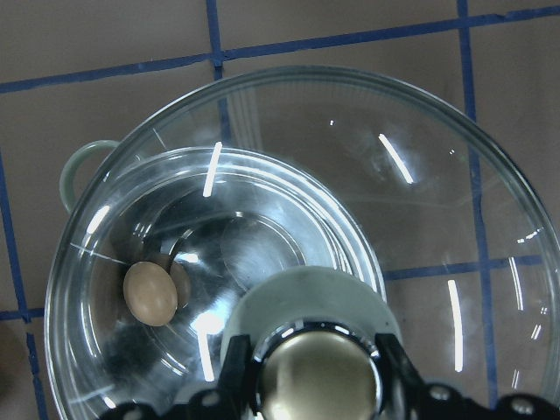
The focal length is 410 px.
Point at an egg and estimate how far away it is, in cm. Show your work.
Position in the image: (149, 288)
Edges: (150, 262), (150, 325)
Apparent size = 325 - 262 = 63 px
Actual size ≈ 4.7 cm
Depth = focal length · actual size / apparent size = 410 · 4.7 / 63 = 30.6 cm
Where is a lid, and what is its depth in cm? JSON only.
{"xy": [271, 171], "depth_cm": 26.1}
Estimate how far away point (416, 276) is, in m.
0.411
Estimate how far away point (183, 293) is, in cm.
34.3
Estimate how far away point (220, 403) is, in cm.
10.9
